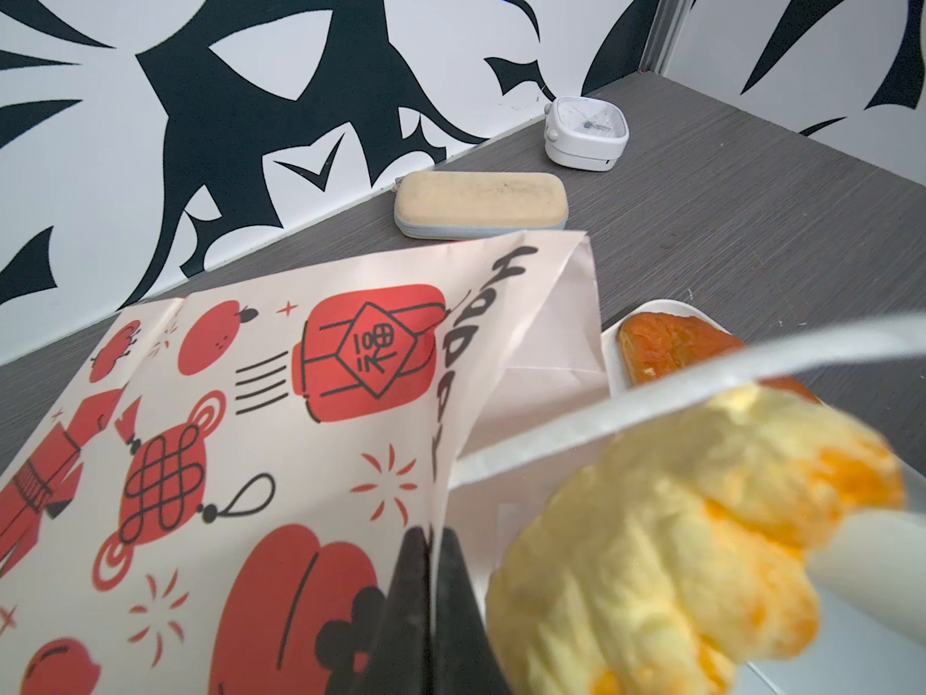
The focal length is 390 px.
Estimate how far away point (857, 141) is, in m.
0.50
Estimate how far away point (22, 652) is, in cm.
14.4
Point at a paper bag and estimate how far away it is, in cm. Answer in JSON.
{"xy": [175, 551], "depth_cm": 13.8}
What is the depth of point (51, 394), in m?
0.34
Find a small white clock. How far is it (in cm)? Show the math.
Location: (584, 124)
Edges: (544, 131), (628, 135)
Span in the image = √((628 − 544)² + (135 − 131)²) = 84 px
Physical span ≈ 9.7 cm
Distance = focal length × physical span / span in the image = 390 × 9.7 / 84 = 45.0 cm
